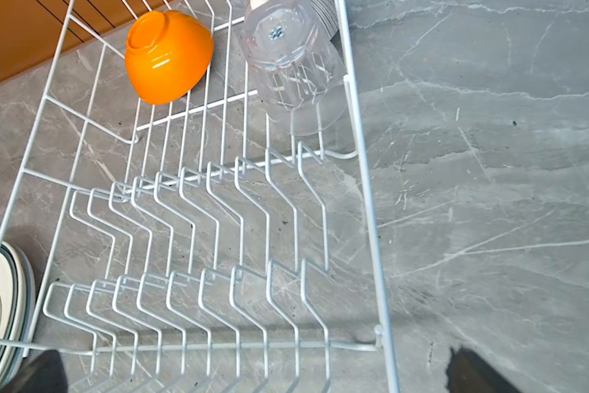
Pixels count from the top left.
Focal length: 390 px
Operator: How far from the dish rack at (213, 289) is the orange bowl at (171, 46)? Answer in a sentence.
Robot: The direct distance between the orange bowl at (171, 46) and the dish rack at (213, 289) works out to 9.7 in.
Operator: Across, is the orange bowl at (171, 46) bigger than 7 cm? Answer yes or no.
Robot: Yes.
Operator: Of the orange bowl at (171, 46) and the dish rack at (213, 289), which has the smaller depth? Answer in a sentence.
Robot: Comparing the orange bowl at (171, 46) with the dish rack at (213, 289), the nearer to the camera is the dish rack.
